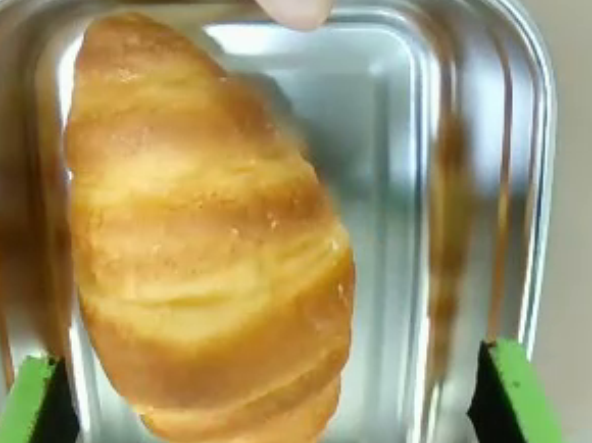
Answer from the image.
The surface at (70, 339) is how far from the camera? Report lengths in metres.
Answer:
I'd estimate 0.208 m.
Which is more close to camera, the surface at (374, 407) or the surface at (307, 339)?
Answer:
I'd say the surface at (307, 339).
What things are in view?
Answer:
Croissant, metal tray, gripper tips, pale surface
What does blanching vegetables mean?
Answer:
Boiling briefly, then cooling in ice water
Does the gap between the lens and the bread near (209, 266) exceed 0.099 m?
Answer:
Yes.
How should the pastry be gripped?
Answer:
Grip it gently around its sides so that it isn't crushed.
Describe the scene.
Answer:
A golden-brown, ridged croissant sits inside a shiny metal tray with rounded corners. The tray rests on a plain, pale surface, and green and black gripper tips show at the lower corners. A bit of something skin-toned, like a fingertip, is visible at the top edge.
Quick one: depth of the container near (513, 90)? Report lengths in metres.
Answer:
It's 0.152 m away.
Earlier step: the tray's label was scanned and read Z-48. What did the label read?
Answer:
The label read Z-48.
